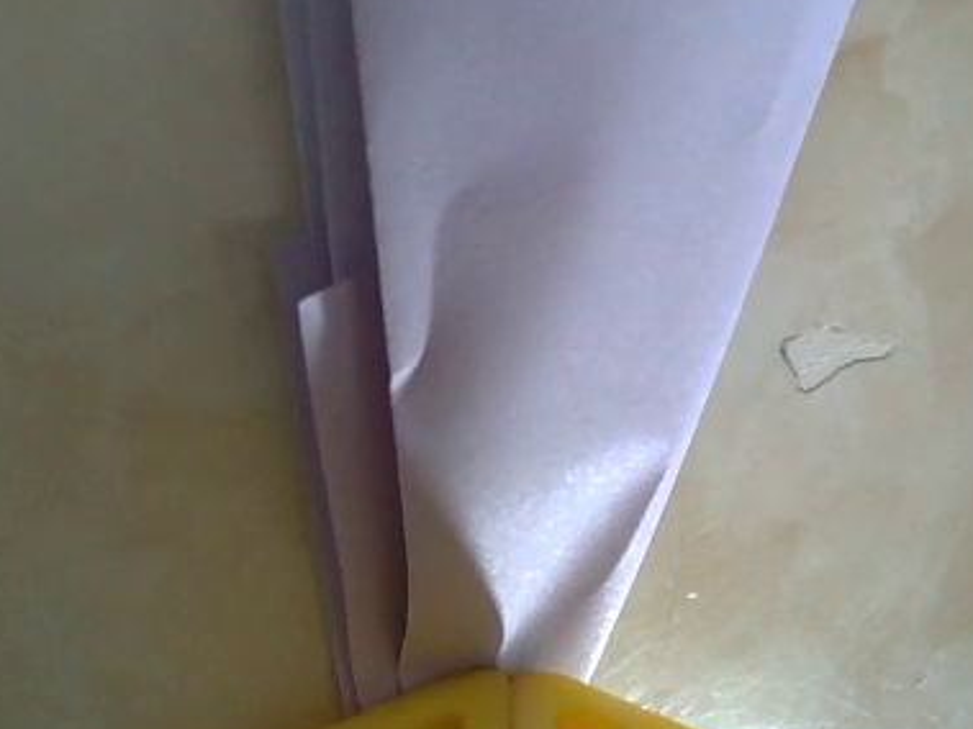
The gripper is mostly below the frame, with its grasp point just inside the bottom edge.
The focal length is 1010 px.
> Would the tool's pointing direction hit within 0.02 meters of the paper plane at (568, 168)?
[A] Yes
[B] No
[B] No
